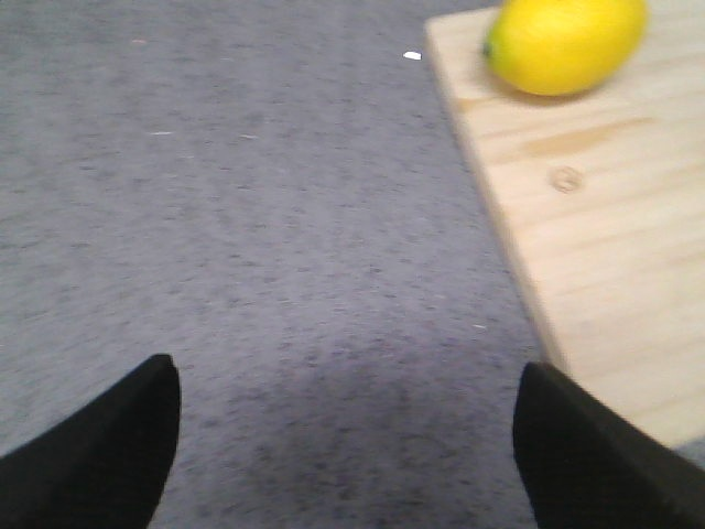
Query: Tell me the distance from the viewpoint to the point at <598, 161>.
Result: 292 mm
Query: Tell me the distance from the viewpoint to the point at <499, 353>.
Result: 260 mm
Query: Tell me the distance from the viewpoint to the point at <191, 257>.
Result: 278 mm
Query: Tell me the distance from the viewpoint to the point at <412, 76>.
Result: 339 mm
